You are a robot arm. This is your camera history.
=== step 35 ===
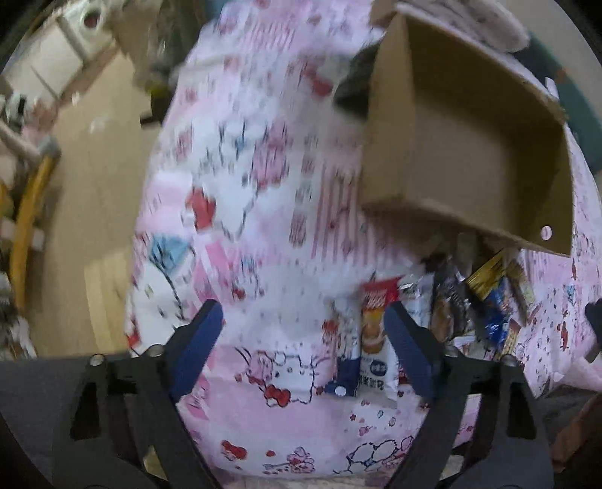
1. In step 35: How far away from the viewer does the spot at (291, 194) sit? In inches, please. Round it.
~8 inches.
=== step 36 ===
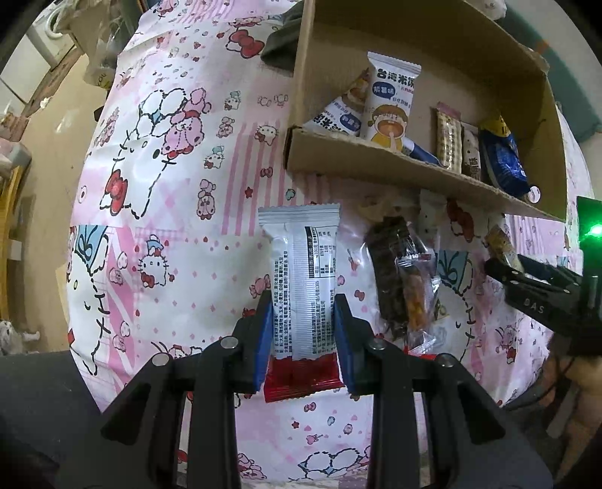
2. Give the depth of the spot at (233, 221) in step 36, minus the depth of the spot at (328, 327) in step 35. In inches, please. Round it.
-1 inch.
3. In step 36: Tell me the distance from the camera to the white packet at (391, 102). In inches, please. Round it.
~6 inches.
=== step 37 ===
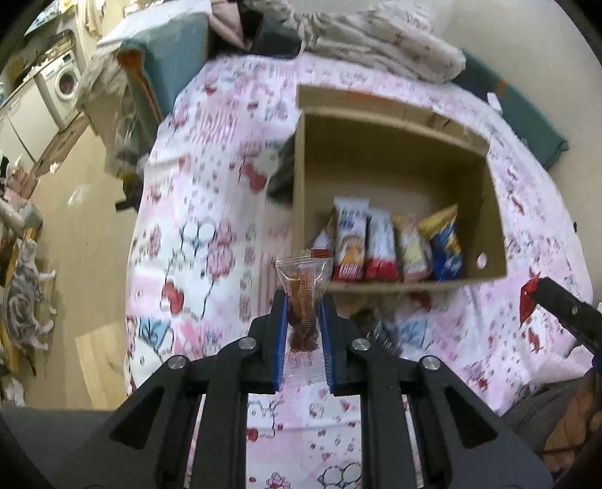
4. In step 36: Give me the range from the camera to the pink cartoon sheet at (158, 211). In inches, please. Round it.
~6 inches.
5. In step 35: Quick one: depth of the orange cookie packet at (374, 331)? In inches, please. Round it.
~6 inches.
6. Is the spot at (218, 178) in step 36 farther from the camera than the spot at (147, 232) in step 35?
No.
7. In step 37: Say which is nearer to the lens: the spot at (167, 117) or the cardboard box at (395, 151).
The cardboard box at (395, 151).
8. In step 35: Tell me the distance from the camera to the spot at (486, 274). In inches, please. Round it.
~7 inches.
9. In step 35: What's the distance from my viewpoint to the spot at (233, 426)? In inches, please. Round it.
~6 inches.
